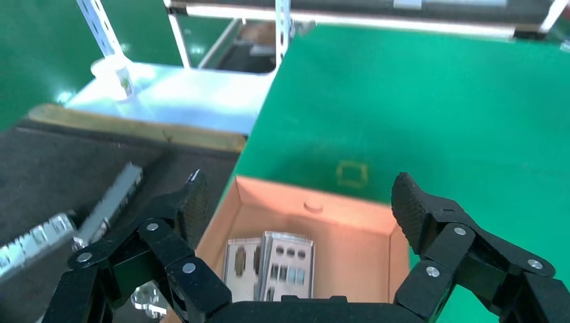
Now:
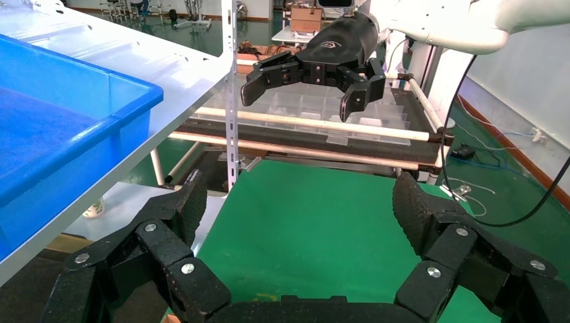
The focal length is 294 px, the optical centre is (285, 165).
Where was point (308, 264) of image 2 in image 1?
[400, 130]
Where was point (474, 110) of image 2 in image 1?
out of view
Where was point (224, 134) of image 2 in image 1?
[261, 5]
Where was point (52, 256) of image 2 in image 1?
[84, 135]
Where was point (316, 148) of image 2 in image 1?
[380, 14]
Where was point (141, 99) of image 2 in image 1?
out of view
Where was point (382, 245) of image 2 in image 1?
[495, 109]
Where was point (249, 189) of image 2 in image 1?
[307, 53]
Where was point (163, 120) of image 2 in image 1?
out of view
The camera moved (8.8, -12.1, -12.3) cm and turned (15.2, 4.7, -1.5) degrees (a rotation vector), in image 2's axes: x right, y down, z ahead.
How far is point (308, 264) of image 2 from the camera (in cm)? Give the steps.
In image 1: (400, 130)
Lens distortion: small
Corrected for the turn = (400, 130) rotated by (-15.2, -4.7, 1.5) degrees = (373, 211)
Parallax in x = 373 - 308 = 65 px
Pixels from centre = 373 - 285 = 88 px
Depth = (focal length * move right - pixels from centre * move ahead) / parallax = (294 * 8.8 - 88 * (-12.3)) / 65 = (2587.2 - (-1082.4)) / 65 = 3669.6 / 65 = 56.5 cm
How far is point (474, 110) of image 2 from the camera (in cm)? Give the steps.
In image 1: out of view, so can't triangulate
Estimated depth ≈ 319.3 cm
